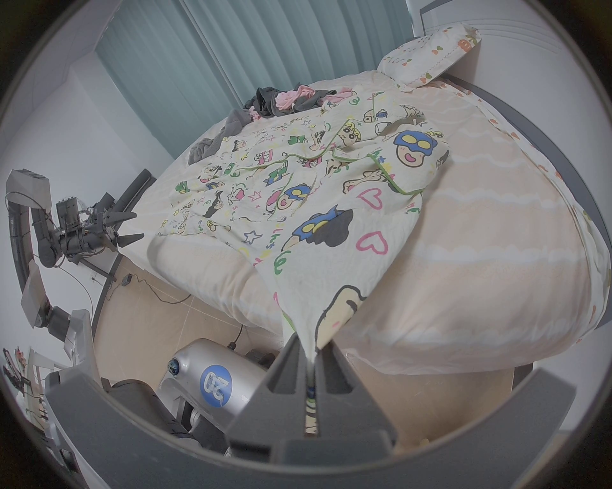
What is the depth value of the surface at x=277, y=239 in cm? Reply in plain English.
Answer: Relative to the camera, the surface at x=277, y=239 sits at a depth of 15.7 centimeters.
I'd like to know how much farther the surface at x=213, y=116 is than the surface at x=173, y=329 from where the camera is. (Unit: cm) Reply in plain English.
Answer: Taking the surface at x=173, y=329 as the reference, the surface at x=213, y=116 is farther away by 76.3 centimeters.
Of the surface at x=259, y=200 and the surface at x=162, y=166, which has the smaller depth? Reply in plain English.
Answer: Depth-wise, of the surface at x=259, y=200 and the surface at x=162, y=166, the nearer is the surface at x=259, y=200.
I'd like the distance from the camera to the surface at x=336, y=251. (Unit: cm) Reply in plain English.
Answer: In this image, the depth of the surface at x=336, y=251 is roughly 9.9 centimeters.
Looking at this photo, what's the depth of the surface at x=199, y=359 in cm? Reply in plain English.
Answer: The camera is separated from the surface at x=199, y=359 by 31.4 centimeters.
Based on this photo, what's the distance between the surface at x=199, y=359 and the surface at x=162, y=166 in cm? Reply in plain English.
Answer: The 3D distance between the surface at x=199, y=359 and the surface at x=162, y=166 comes to 294.1 centimeters.
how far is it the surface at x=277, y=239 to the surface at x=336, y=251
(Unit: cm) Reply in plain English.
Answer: As the crow flies, the surface at x=277, y=239 to the surface at x=336, y=251 is 7.5 centimeters.
